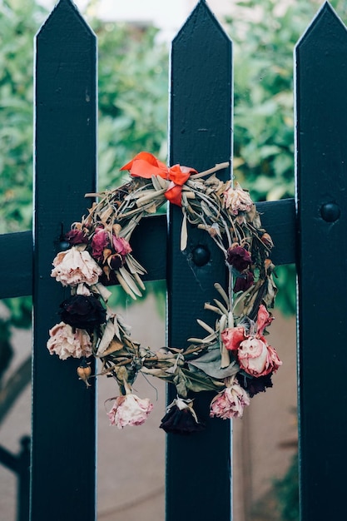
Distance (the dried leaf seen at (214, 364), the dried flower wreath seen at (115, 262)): 17.2 cm
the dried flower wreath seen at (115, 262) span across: 27.7 cm
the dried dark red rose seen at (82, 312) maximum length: 5.3 cm
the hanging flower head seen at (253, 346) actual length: 6.3 cm
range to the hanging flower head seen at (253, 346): 114.4 cm
